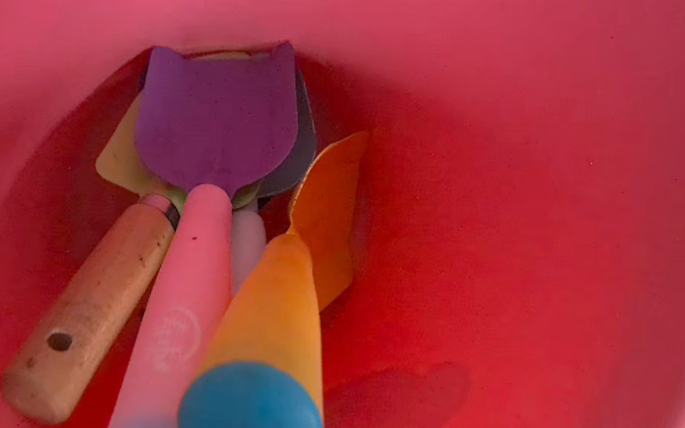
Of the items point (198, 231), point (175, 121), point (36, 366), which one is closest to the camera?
point (36, 366)

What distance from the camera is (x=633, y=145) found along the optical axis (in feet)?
0.461

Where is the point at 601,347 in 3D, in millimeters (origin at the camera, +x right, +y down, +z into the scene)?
(60, 31, 136)

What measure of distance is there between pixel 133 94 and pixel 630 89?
153mm

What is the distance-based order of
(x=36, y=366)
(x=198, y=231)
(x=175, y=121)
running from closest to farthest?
(x=36, y=366), (x=198, y=231), (x=175, y=121)

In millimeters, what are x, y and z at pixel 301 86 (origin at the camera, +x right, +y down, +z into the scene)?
(-17, -43, 196)

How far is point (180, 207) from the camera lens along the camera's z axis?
176mm

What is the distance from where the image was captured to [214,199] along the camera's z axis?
16.6cm

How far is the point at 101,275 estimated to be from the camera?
14.4cm

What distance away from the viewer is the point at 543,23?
0.147 meters

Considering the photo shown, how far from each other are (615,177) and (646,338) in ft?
0.122

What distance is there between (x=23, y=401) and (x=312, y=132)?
13.1 cm

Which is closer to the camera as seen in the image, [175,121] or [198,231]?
[198,231]

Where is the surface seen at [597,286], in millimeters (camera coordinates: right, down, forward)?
(61, 18, 143)

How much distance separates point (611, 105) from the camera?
143mm

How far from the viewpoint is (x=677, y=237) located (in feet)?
0.428

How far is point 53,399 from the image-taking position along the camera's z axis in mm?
121

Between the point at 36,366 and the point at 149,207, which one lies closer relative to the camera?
the point at 36,366

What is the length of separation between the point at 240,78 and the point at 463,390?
12.4 cm

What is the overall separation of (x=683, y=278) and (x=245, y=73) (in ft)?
0.454

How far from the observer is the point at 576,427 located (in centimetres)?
13.0

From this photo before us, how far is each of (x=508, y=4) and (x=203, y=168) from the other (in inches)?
3.87
